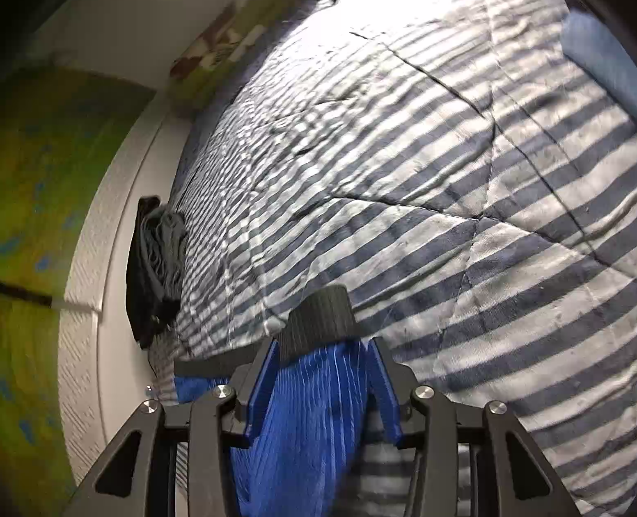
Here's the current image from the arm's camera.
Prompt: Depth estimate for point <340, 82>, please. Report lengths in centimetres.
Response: 20.9 cm

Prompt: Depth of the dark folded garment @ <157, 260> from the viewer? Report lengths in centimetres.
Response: 41.0 cm

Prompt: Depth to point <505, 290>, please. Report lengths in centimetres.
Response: 8.7 cm

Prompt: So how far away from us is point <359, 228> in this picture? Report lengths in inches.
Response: 6.1 in

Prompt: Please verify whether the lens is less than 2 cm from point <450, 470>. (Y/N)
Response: N

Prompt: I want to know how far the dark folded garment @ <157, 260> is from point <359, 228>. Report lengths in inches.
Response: 16.4 in

